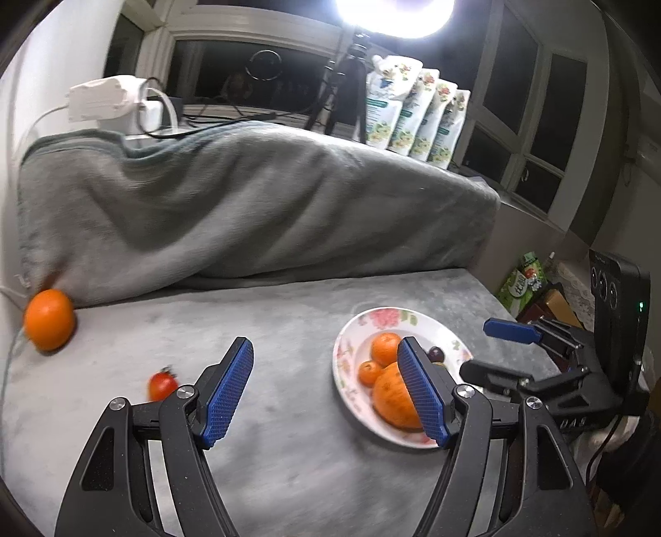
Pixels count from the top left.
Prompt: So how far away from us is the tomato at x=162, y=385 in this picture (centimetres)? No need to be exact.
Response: 17

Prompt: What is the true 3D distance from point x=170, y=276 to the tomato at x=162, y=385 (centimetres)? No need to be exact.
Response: 13

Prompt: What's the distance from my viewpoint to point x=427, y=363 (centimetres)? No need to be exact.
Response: 9

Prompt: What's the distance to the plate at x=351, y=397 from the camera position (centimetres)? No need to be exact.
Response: 21

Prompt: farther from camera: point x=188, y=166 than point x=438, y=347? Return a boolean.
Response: false

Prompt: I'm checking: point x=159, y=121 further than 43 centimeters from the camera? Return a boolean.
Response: false

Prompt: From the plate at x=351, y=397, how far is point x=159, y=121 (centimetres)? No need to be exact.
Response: 36

